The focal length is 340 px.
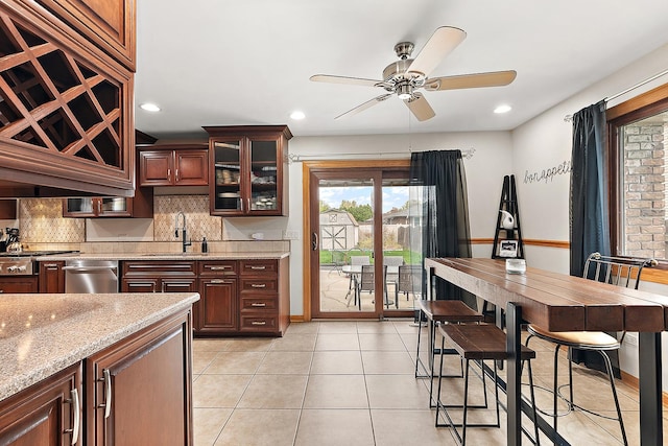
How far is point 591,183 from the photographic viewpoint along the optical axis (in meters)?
2.79

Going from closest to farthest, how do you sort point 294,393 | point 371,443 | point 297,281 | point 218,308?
1. point 371,443
2. point 294,393
3. point 218,308
4. point 297,281

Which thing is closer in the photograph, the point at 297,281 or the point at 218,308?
the point at 218,308

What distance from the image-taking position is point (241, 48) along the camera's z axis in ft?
7.59

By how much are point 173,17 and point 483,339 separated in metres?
2.60

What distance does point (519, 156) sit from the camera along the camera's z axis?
13.6 feet

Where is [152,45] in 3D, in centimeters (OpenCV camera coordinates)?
(-122, -120, 226)

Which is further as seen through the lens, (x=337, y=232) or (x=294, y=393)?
(x=337, y=232)

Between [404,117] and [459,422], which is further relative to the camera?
[404,117]

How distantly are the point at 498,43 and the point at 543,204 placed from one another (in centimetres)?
211

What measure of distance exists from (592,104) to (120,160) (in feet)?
11.3

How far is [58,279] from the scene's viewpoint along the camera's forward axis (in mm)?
3688

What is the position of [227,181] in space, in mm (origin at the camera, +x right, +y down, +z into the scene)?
(-1291, -504, 4047)

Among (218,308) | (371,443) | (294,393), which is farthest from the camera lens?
(218,308)

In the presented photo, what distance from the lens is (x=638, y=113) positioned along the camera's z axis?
259cm

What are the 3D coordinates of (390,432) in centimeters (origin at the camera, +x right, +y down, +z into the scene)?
(35, 128, 204)

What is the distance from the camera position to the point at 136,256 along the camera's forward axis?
376 cm

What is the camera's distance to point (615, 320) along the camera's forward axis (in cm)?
127

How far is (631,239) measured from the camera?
8.96 feet

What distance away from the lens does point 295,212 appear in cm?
443

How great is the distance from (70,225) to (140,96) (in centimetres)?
241

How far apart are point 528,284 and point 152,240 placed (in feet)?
14.0

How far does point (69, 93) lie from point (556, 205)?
3971 mm
